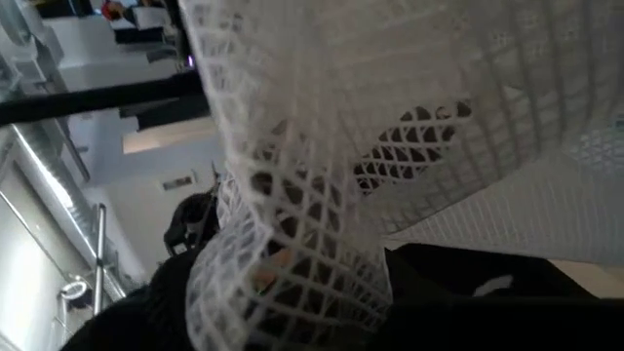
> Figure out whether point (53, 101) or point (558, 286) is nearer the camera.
Point (558, 286) is closest.
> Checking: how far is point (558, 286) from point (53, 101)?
Looks like 83.1 centimetres.
